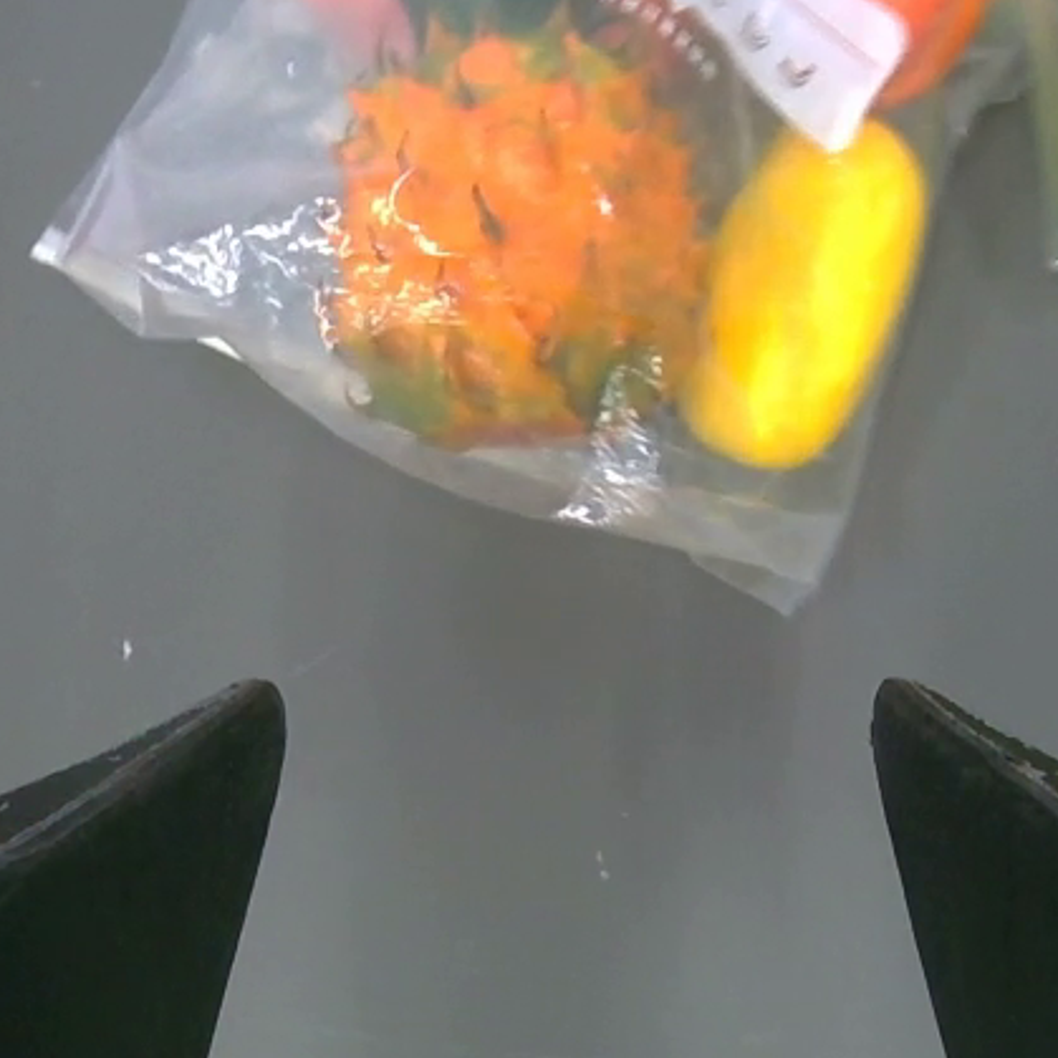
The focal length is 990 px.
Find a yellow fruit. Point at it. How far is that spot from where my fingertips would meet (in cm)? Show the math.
Where the fingertips would meet: at (576, 701), depth: about 14.9 cm
Yellow fruit: at (816, 253), depth: about 26.1 cm
Forward = object depth - fingertip depth = 26.1 - 14.9 = 11.2 cm
Right of the fingertips: about 6.1 cm
Down from the fingertips: about -10.3 cm
Distance = sqrt(forward^2 + right^2 + down^2) = sqrt(11.2^2 + 6.1^2 + (-10.3)^2) = 16.4 cm
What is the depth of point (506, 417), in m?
0.24
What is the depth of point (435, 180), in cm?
22.3
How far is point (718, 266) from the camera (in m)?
0.25
